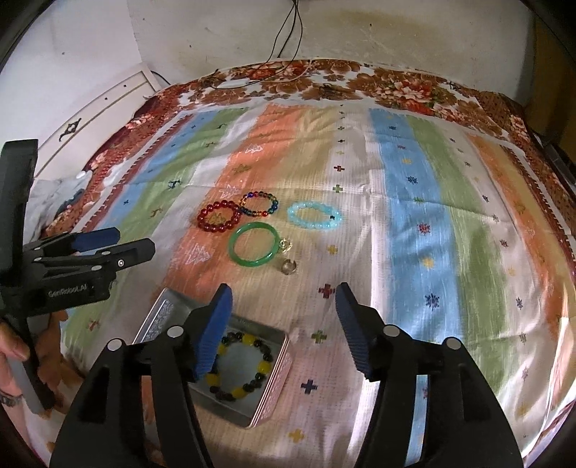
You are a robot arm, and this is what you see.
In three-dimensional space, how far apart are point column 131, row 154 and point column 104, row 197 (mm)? 205 millimetres
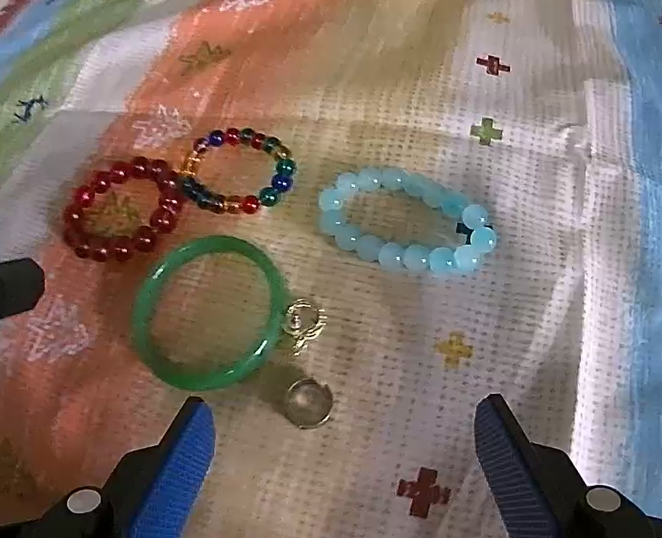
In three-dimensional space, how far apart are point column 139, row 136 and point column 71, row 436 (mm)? 180 millimetres
